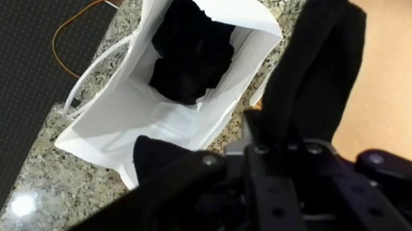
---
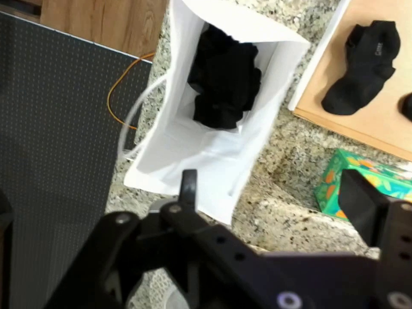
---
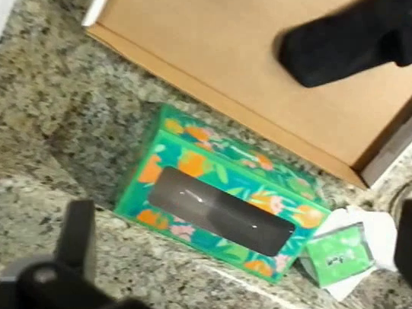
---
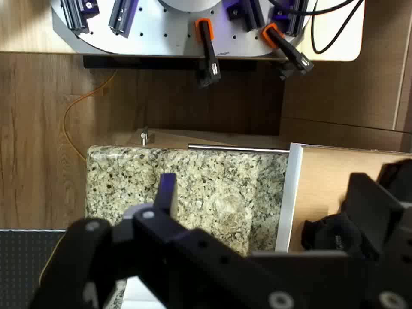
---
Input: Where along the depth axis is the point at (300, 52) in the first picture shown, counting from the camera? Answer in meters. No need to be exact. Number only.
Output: 0.13
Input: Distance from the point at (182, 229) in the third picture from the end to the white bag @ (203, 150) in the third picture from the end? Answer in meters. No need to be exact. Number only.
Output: 0.43
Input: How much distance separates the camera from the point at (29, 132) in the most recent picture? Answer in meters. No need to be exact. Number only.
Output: 1.30
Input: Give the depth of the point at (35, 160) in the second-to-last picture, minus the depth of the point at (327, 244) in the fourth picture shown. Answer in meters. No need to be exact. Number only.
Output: 0.15
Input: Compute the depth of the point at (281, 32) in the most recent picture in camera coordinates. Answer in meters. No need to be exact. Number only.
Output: 0.56
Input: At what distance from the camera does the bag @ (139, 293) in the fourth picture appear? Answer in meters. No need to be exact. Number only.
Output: 0.37
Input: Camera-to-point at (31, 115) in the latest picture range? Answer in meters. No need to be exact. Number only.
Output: 1.30
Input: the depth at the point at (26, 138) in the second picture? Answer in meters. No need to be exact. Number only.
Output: 1.69
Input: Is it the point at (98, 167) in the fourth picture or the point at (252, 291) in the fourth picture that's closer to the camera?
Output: point at (252, 291) in the fourth picture
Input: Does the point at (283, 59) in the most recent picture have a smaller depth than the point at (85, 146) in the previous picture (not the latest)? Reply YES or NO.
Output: YES.
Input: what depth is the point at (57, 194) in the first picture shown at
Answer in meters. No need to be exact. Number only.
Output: 0.67
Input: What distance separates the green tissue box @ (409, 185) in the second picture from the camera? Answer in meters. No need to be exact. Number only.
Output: 0.61
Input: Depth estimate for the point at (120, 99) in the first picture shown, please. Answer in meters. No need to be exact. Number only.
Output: 0.56
